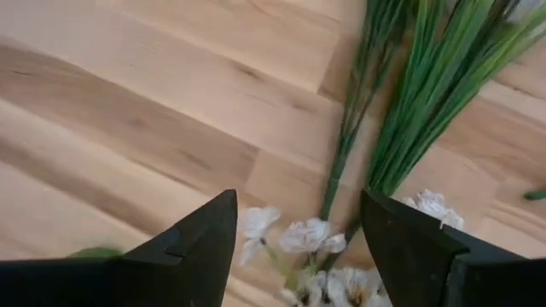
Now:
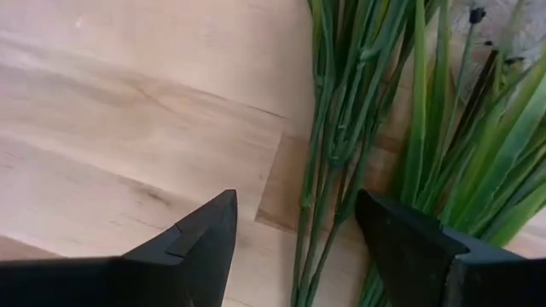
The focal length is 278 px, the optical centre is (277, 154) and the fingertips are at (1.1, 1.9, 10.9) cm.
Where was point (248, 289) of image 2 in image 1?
[306, 144]
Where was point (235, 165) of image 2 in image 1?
[307, 53]
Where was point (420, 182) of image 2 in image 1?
[418, 60]
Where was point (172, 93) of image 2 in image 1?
[271, 4]
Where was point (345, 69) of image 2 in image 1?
out of view
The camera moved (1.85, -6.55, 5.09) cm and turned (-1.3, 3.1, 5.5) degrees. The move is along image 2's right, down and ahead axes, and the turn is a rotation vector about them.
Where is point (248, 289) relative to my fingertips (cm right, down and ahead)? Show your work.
In image 1: (306, 144)
Lens distortion: small
With the camera's turn undone = (306, 144) rotated by (1.3, -3.1, -5.5) degrees = (290, 136)
Disparity in y = 136 − 289 = -153 px
Pixels from centre = 136 − 154 = -18 px
Depth = (focal length × move down − pixels from centre × move ahead) / disparity = (278 × (-6.55) − (-18) × 5.09) / (-153) = (-1820.9 − (-91.62)) / (-153) = -1729.28 / (-153) = 11.3 cm
Right of the camera = (x − centre x) × depth / focal length = (248 − 277) × 11.3 / 278 = -1.2 cm
Down from the camera = (y − centre y) × depth / focal length = (289 − 154) × 11.3 / 278 = 5.5 cm
From the fingertips = (right, down, depth) − fingertips = (-1.2, 5.5, 11.3) − (1.1, 1.9, 10.9) = (-2.3, 3.6, 0.4) cm
Between the fingers? no
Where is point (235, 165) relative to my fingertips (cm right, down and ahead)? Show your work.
In image 1: (307, 53)
Lens distortion: small
With the camera's turn undone = (307, 53) rotated by (1.3, -3.1, -5.5) degrees = (282, 44)
Disparity in y = 44 − 165 = -121 px
Pixels from centre = 44 − 154 = -110 px
Depth = (focal length × move down − pixels from centre × move ahead) / disparity = (278 × (-6.55) − (-110) × 5.09) / (-121) = (-1820.9 − (-559.9)) / (-121) = -1261 / (-121) = 10.4 cm
Right of the camera = (x − centre x) × depth / focal length = (235 − 277) × 10.4 / 278 = -1.6 cm
Down from the camera = (y − centre y) × depth / focal length = (165 − 154) × 10.4 / 278 = 0.4 cm
From the fingertips = (right, down, depth) − fingertips = (-1.6, 0.4, 10.4) − (1.1, 1.9, 10.9) = (-2.7, -1.5, -0.5) cm
Between the fingers? maybe
